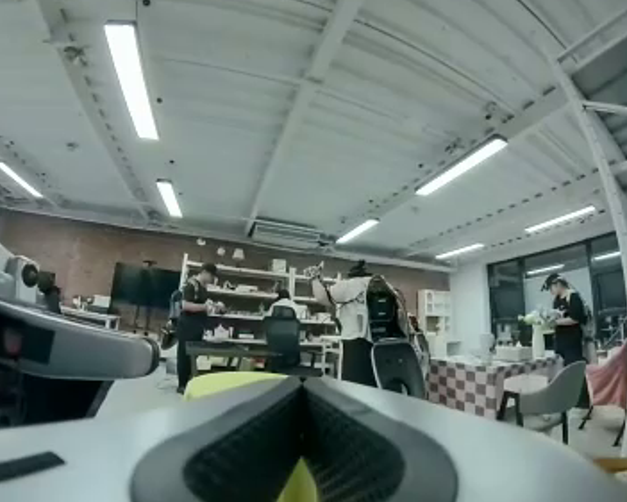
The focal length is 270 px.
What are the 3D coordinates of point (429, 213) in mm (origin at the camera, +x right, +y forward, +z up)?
(2074, 4577, 670)

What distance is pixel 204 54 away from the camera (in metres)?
1.817

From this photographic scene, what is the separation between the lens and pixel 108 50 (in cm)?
161.9

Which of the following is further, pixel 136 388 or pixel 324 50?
pixel 136 388

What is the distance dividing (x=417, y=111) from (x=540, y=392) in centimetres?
246.4

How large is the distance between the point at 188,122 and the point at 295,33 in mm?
1571

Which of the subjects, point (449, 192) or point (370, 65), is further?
point (449, 192)

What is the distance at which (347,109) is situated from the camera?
7.981 ft

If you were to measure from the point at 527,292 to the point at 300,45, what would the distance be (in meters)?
5.898

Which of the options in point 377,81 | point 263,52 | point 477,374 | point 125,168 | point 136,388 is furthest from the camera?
point 125,168

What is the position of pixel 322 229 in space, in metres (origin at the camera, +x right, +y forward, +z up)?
(0.188, 5.603, 0.450)

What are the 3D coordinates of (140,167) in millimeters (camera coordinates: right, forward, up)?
(-2530, 3448, 1228)

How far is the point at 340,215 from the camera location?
4.969m

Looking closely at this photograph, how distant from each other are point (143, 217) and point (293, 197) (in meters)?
3.149

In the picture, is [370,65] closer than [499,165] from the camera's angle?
Yes

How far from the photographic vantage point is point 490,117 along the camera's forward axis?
224.7 cm

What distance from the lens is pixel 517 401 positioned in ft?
3.842

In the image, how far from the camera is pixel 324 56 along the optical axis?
1.649 m

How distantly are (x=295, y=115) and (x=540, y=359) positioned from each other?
8.930ft

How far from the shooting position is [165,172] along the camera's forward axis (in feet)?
11.830

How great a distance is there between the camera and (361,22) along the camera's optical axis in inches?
61.28

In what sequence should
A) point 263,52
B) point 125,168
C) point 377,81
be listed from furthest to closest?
point 125,168 → point 377,81 → point 263,52

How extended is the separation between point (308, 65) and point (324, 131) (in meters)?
0.859
